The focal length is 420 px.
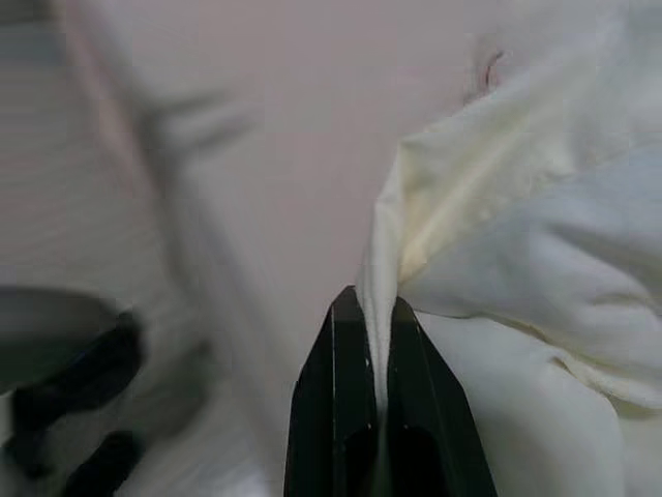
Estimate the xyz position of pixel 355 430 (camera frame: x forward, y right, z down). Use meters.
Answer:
(0.066, 0.004, 0.029)

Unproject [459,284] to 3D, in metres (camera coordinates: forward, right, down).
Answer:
(0.095, 0.029, 0.009)

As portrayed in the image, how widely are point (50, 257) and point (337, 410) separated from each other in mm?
939

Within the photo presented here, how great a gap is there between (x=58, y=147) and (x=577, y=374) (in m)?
1.077

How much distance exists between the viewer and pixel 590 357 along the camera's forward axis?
90 mm

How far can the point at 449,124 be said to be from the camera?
0.354 feet

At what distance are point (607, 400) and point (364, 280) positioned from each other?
5.9cm

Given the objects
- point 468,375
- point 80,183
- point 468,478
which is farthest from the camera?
point 80,183

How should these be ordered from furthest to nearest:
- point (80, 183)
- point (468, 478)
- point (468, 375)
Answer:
1. point (80, 183)
2. point (468, 375)
3. point (468, 478)

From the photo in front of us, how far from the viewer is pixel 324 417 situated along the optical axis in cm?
6.9

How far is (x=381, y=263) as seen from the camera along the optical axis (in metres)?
0.090

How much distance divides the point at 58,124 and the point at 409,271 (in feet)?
3.588

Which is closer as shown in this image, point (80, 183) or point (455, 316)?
point (455, 316)

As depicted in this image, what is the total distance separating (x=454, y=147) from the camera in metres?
0.106

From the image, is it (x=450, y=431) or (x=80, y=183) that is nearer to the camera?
(x=450, y=431)

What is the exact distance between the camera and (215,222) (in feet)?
0.930

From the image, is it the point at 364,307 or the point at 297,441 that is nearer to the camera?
the point at 297,441

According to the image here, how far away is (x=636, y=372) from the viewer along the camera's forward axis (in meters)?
0.090

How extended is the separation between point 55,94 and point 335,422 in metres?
1.198

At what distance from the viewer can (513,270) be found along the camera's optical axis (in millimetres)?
93

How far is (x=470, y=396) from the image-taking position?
82mm

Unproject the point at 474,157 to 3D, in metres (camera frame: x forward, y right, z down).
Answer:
(0.106, 0.037, -0.022)

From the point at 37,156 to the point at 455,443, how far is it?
3.550 feet
